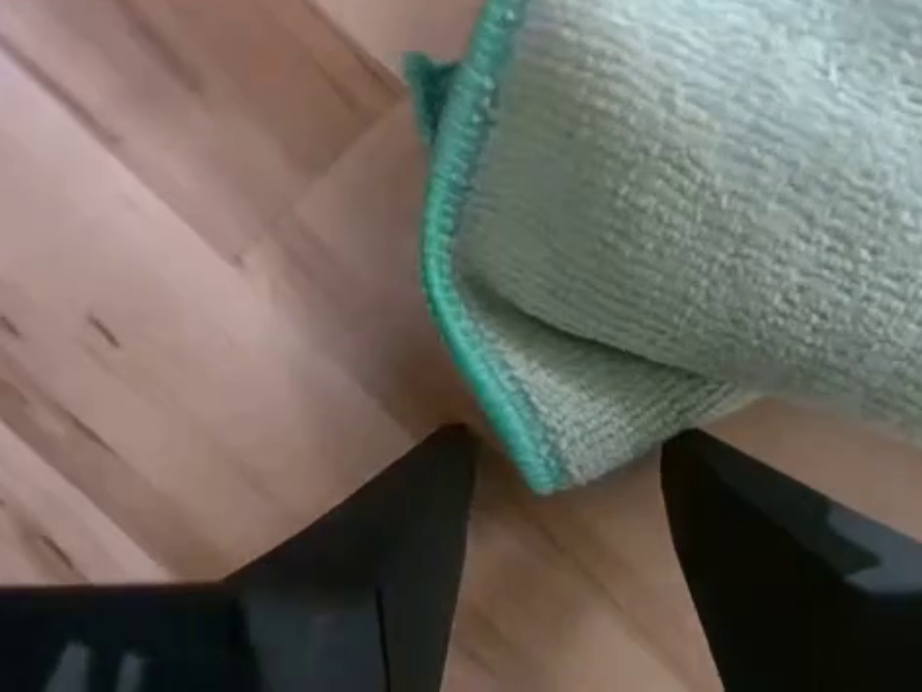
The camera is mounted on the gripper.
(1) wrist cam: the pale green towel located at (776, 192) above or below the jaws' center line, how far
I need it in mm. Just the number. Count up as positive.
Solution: +46
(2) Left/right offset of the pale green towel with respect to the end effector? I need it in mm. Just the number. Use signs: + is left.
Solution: -21
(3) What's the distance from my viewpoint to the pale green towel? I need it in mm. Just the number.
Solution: 74
